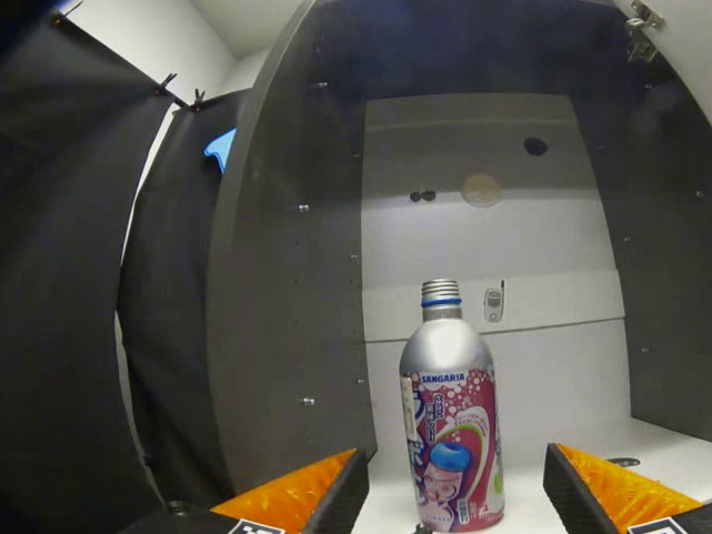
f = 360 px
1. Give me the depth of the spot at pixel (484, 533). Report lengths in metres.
0.156 m.
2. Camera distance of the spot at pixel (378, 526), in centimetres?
Somewhere near 19.0 cm.
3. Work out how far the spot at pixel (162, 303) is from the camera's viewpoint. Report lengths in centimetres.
Looks like 71.6 cm.
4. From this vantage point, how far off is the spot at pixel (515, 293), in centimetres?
Close to 41.2 cm.
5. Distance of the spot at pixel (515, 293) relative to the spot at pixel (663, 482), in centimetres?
approx 31.0 cm
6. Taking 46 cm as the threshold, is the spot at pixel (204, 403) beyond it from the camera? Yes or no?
yes
